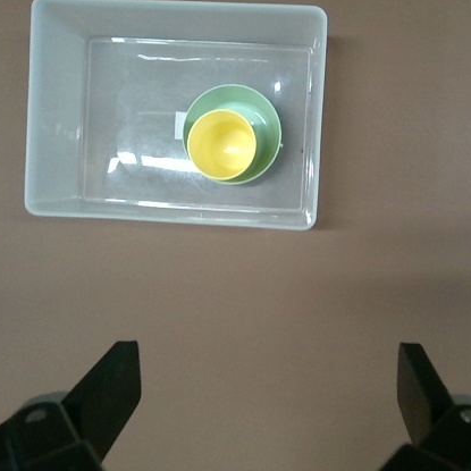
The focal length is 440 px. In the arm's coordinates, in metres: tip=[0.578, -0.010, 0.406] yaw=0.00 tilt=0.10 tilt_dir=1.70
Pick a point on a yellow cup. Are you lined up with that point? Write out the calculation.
Yellow cup: pixel (220, 142)
Where the gripper would land: (293, 255)
Offset right in the picture ≈ -0.080 m
Offset up in the picture ≈ 0.139 m
Picture right, in the arm's axes = (cos(yaw), sin(yaw)) = (cos(0.00), sin(0.00)) = (1.000, 0.000)
Picture up, in the arm's axes = (-sin(yaw), cos(yaw)) = (0.000, 1.000)
Move = offset right × picture right + offset up × picture up = -0.080 × (1.000, 0.000) + 0.139 × (0.000, 1.000) = (-0.080, 0.139) m
Target = tip + move = (0.578, -0.010) + (-0.080, 0.139) = (0.498, 0.129) m
Distance to move = √((-0.080)² + 0.139²) = 0.160 m
Lined up (within 0.02 m)? 0.160 ≥ 0.02, so no
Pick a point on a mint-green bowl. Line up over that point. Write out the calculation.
Mint-green bowl: pixel (241, 99)
Where the gripper would land: (293, 255)
Offset right in the picture ≈ -0.062 m
Offset up in the picture ≈ 0.200 m
Picture right, in the arm's axes = (cos(yaw), sin(yaw)) = (cos(0.00), sin(0.00)) = (1.000, 0.000)
Picture up, in the arm's axes = (-sin(yaw), cos(yaw)) = (0.000, 1.000)
Move = offset right × picture right + offset up × picture up = -0.062 × (1.000, 0.000) + 0.200 × (0.000, 1.000) = (-0.062, 0.200) m
Target = tip + move = (0.578, -0.010) + (-0.062, 0.200) = (0.516, 0.190) m
Distance to move = √((-0.062)² + 0.200²) = 0.209 m
Lined up already (within 0.02 m)? 0.209 ≥ 0.02, so no
